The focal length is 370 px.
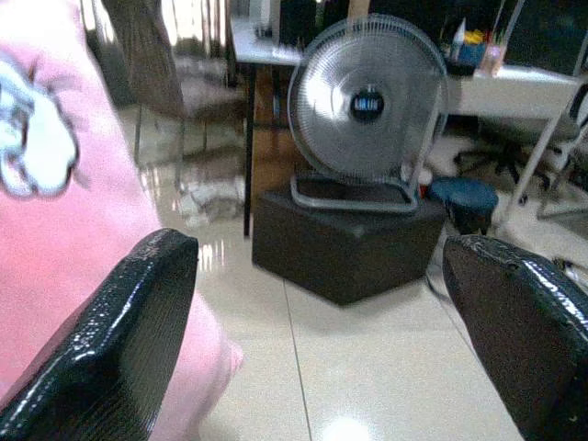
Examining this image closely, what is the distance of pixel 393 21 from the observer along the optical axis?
36.72 inches

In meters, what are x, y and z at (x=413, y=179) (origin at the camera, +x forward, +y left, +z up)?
(1.225, -0.396, 0.130)

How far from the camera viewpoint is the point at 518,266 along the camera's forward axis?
75 mm

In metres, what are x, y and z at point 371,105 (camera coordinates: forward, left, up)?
(0.948, -0.199, 0.291)

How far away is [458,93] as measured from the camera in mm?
1177

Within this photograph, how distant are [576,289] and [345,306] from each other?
108.6 cm

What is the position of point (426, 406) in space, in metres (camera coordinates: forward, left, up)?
(0.900, -0.323, -0.455)

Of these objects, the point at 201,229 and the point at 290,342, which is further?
the point at 201,229

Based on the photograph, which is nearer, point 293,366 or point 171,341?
point 171,341

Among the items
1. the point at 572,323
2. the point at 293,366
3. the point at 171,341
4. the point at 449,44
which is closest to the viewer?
the point at 572,323

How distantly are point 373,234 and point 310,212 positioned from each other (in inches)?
7.17

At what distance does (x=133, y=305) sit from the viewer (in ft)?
0.214

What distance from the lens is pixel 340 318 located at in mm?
1088

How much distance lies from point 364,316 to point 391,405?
0.262m

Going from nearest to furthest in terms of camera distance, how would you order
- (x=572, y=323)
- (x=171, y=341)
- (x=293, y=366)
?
1. (x=572, y=323)
2. (x=171, y=341)
3. (x=293, y=366)

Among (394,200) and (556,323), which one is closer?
(556,323)

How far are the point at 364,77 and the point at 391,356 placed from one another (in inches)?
29.30

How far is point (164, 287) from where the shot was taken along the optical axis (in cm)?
7.7

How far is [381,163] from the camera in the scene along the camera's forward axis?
1.013 meters

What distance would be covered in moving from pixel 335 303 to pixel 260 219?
1.121ft

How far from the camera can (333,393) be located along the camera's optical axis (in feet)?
2.983

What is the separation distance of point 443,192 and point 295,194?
502 mm

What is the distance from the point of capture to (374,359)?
3.232 feet
